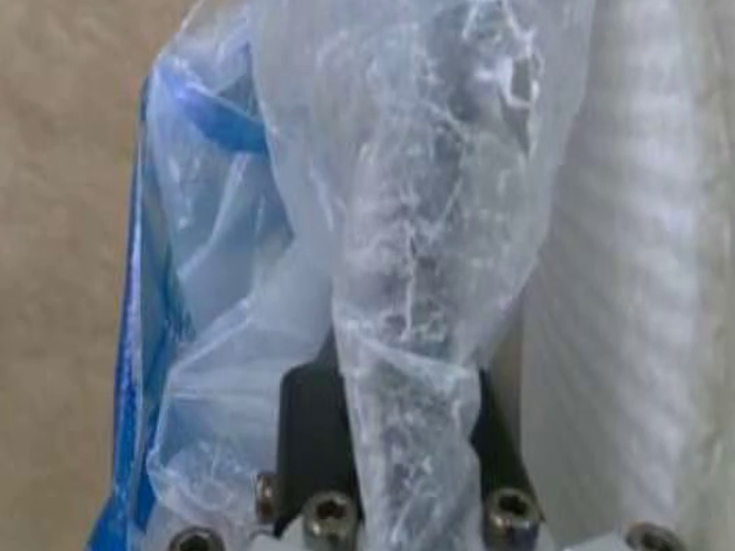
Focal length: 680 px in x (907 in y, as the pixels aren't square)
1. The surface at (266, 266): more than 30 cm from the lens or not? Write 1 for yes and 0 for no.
0
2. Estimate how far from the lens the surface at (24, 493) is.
34.6 cm
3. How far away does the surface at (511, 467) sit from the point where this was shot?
11.2 cm
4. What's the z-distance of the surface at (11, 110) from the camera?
44.4 cm
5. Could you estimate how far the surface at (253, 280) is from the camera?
16.9 cm
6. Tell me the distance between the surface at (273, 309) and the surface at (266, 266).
1.2 cm
